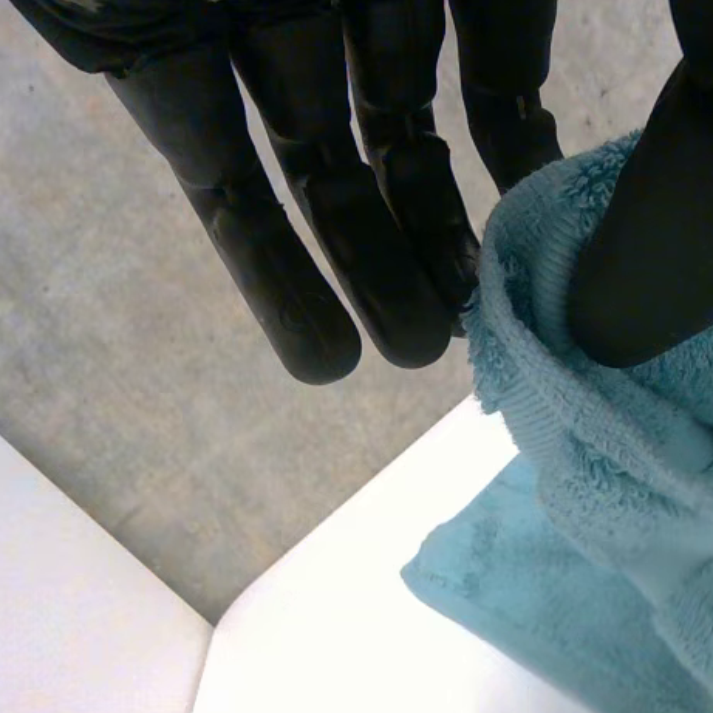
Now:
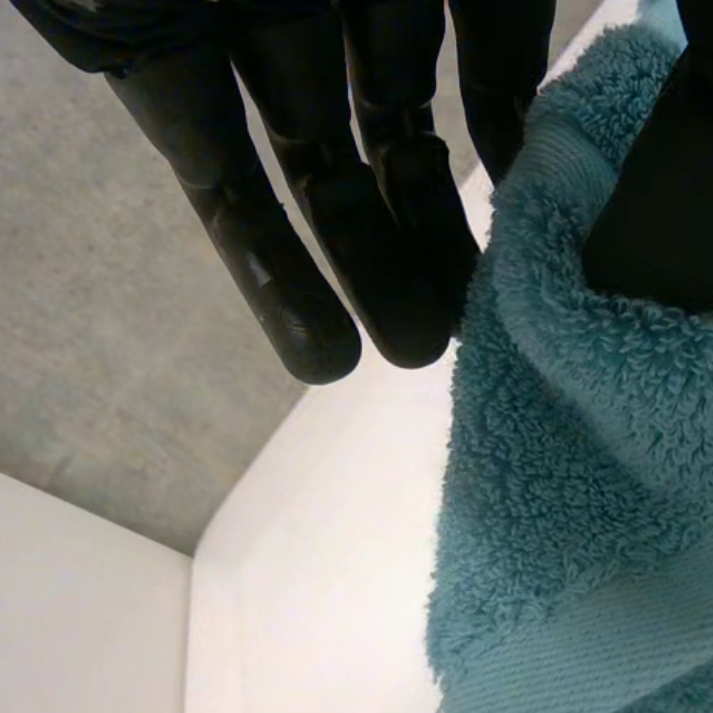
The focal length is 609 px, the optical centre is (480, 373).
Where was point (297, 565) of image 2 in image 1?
[311, 655]
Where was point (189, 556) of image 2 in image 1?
[212, 624]
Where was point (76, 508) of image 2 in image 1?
[131, 555]
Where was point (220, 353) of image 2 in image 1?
[289, 445]
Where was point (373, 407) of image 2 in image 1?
[410, 526]
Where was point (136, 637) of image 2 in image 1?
[151, 690]
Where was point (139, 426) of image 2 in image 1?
[205, 494]
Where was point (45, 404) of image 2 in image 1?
[135, 458]
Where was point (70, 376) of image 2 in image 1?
[162, 439]
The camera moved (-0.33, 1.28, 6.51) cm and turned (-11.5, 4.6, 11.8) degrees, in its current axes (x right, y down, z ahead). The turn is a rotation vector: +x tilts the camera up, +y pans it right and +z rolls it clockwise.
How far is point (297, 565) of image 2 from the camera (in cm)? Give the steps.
In image 1: (311, 655)
Lens distortion: small
Corrected for the turn = (311, 655) rotated by (11.5, -4.6, -11.8) degrees = (318, 554)
Shift in x = 318 - 297 = 21 px
Pixels from centre = 318 - 480 = -162 px
Depth = (focal length × move right - pixels from centre × move ahead) / shift = (609 × (-0.33) - (-162) × 6.51) / 21 = (-200.97 - (-1054.62)) / 21 = 853.65 / 21 = 40.6 cm
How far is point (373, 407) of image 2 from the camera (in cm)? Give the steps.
In image 1: (410, 526)
Lens distortion: small
Corrected for the turn = (410, 526) rotated by (11.5, -4.6, -11.8) degrees = (383, 418)
Shift in y = 418 - 407 = 11 px
Pixels from centre = 418 - 373 = 45 px
Depth = (focal length × move down - pixels from centre × move ahead) / shift = (609 × 1.28 - 45 × 6.51) / 11 = (779.52 - 292.95) / 11 = 486.57 / 11 = 44.2 cm
